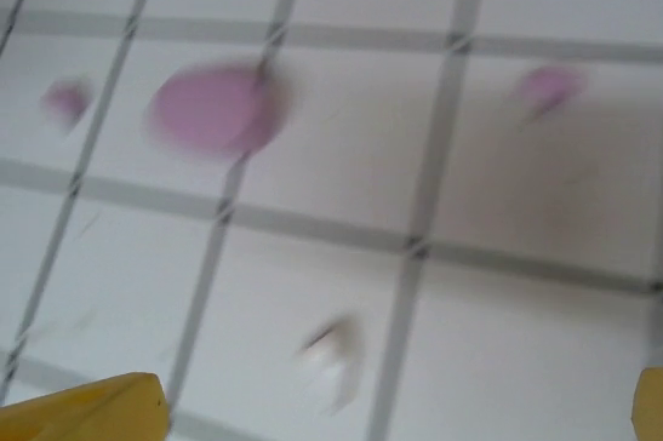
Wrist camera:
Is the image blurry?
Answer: Yes, it's blurry.
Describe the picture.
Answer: A blurry view of a pinkish-purple oval object, two smaller pinkish-purple items and a small white item on a white surface with a grey grid pattern, with yellow gripper fingers at the lower edges.
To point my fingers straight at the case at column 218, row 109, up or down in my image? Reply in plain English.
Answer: The gripper should go up.
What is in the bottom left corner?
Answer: It is a yellow gripper finger.
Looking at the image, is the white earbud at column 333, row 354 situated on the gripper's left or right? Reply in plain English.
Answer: From what I can see, left.
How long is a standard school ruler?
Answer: About 30 centimetres.
